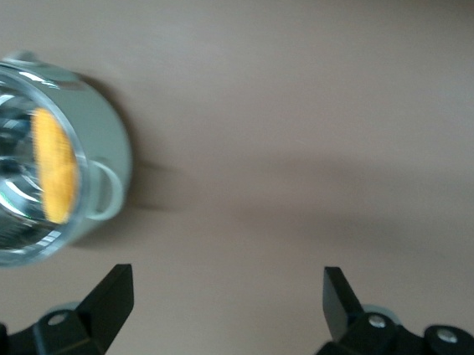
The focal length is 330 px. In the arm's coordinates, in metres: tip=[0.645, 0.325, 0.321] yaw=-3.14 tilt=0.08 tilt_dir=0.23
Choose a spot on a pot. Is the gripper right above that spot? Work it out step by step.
Pot: at (108, 146)
Where the gripper would land: (260, 167)
Error right in the image ≈ -0.189 m
Error up in the image ≈ 0.040 m
Image right, in the arm's axes = (cos(yaw), sin(yaw)) = (cos(-3.14), sin(-3.14)) = (-1.000, -0.002)
Image up, in the arm's axes = (-sin(yaw), cos(yaw)) = (0.002, -1.000)
Move = error right · image right + error up · image up = -0.189 · (-1.000, -0.002) + 0.040 · (0.002, -1.000) = (0.189, -0.040) m
New position = tip + move = (0.645, 0.325) + (0.189, -0.040) = (0.834, 0.285) m
Length of the move = √(0.189² + (-0.040)²) = 0.193 m
Lined up (within 0.02 m)? 0.193 ≥ 0.02, so no
